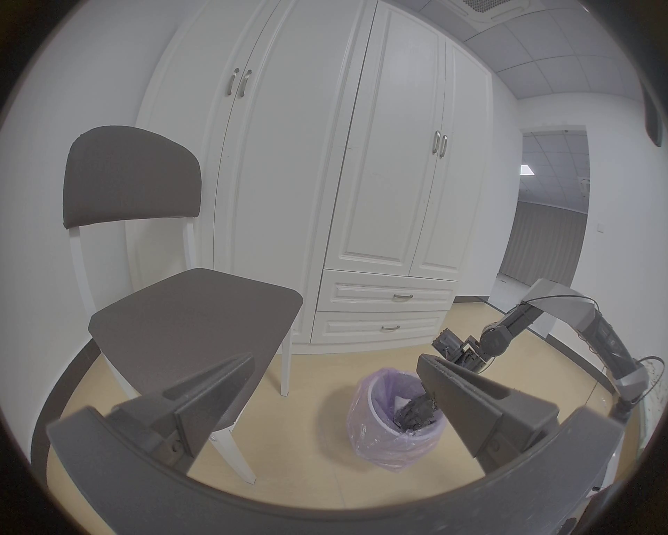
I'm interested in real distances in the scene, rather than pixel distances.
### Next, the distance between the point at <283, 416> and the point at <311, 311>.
411 millimetres

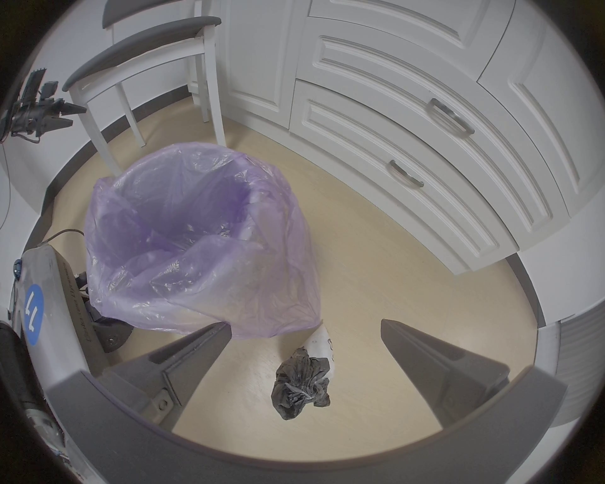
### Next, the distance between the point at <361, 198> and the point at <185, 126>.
866 millimetres

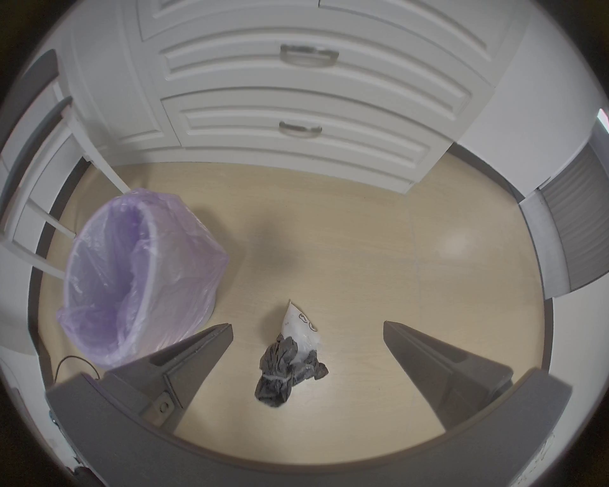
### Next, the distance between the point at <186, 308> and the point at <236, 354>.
208 millimetres

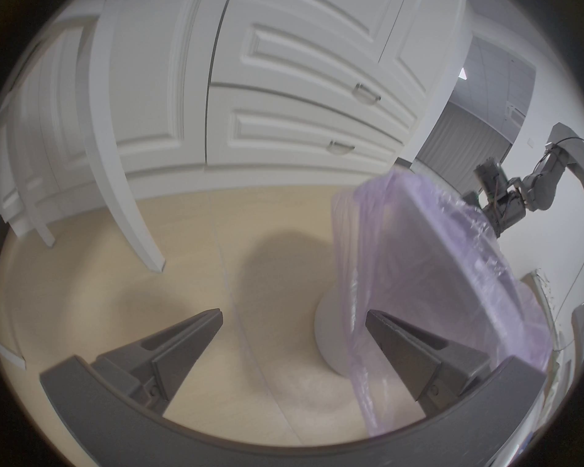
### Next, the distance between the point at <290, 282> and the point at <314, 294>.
50 millimetres

